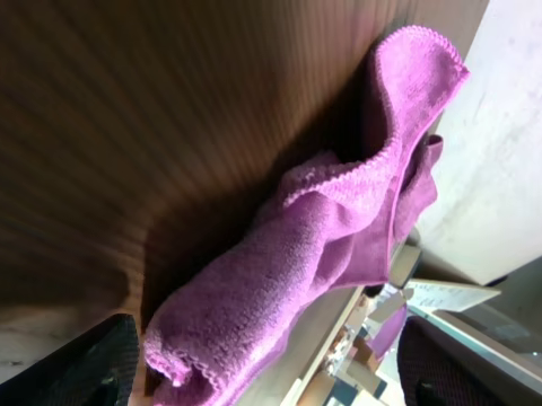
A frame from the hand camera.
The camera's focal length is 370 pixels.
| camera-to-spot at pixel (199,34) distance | 7.9 centimeters |
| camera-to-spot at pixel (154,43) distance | 7.0 centimeters |
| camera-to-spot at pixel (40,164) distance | 6.3 centimeters |
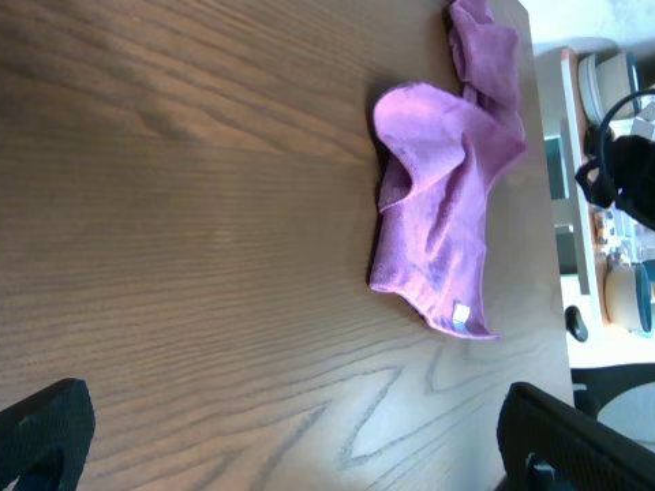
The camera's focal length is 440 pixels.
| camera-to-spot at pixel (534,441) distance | 8.5 centimeters |
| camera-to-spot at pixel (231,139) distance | 26.9 centimeters |
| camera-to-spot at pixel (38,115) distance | 18.3 centimeters |
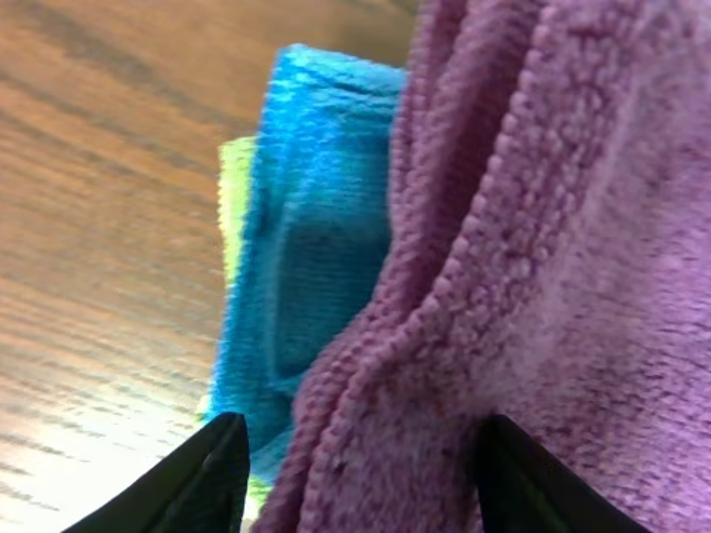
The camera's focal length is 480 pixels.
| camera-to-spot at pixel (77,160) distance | 17.4 centimeters |
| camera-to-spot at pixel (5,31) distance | 17.0 centimeters |
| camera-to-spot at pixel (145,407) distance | 17.6 centimeters |
